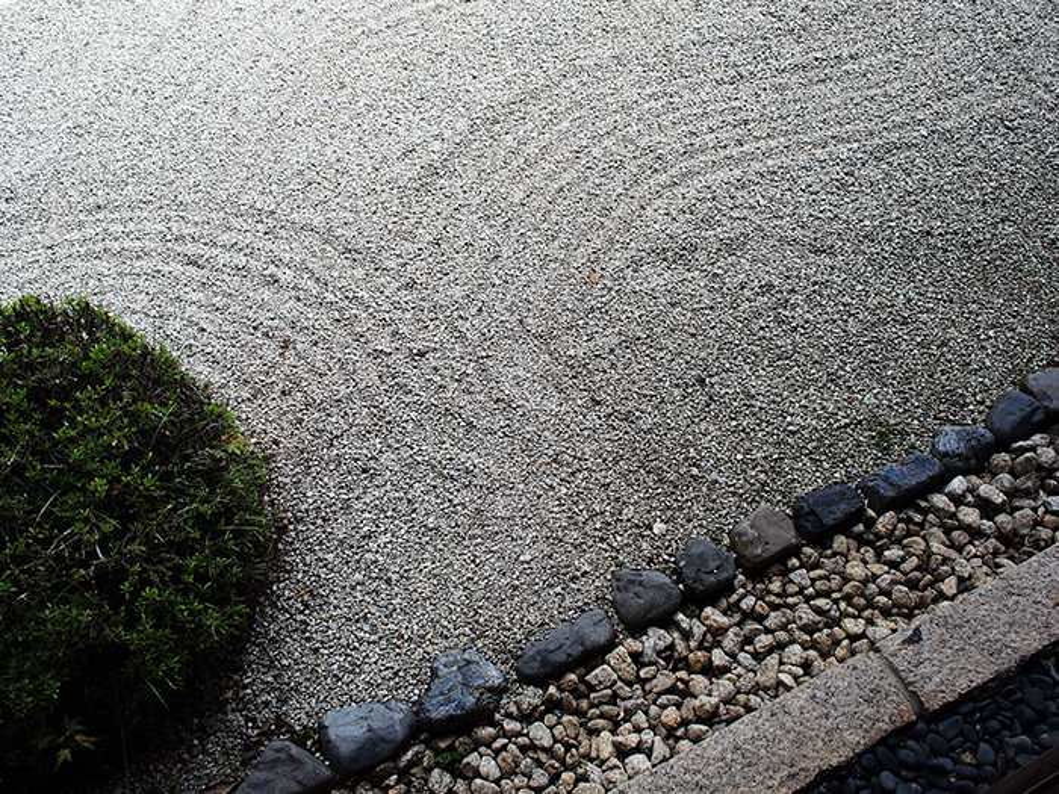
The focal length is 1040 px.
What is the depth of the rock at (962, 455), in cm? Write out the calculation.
Endpoints: (931, 450), (993, 450)
Physical size ≈ 15.4 cm
Size in pixels = 993 - 931 = 62 px
Distance = focal length · physical size / size in pixels = 1040 · 15.4 / 62 = 258.3 cm
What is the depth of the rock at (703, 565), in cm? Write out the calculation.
Endpoints: (697, 538), (697, 598)
Physical size ≈ 14.0 cm
Size in pixels = 598 - 538 = 60 px
Distance = focal length · physical size / size in pixels = 1040 · 14.0 / 60 = 242.7 cm
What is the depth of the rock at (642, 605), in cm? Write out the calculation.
Endpoints: (612, 599), (681, 599)
Physical size ≈ 14.3 cm
Size in pixels = 681 - 612 = 69 px
Distance = focal length · physical size / size in pixels = 1040 · 14.3 / 69 = 215.5 cm
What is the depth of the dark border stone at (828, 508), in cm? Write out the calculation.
Endpoints: (794, 525), (862, 497)
Physical size ≈ 17.2 cm
Size in pixels = √((862 - 794)² + (525 - 497)²) = 74 px
Distance = focal length · physical size / size in pixels = 1040 · 17.2 / 74 = 241.7 cm
